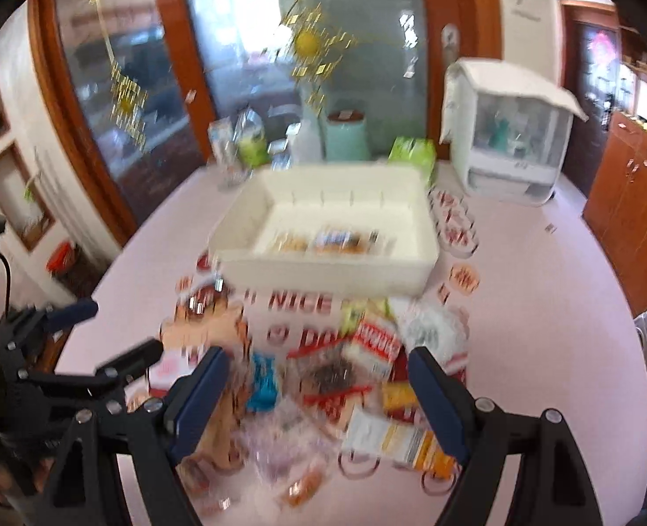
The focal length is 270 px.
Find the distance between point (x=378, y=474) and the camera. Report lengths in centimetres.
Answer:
It's about 20.9 cm away.
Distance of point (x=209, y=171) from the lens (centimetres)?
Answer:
It's about 75.5 cm away.
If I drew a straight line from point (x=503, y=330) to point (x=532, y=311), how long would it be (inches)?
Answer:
Roughly 2.9 in.
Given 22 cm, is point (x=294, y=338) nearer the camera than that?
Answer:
No
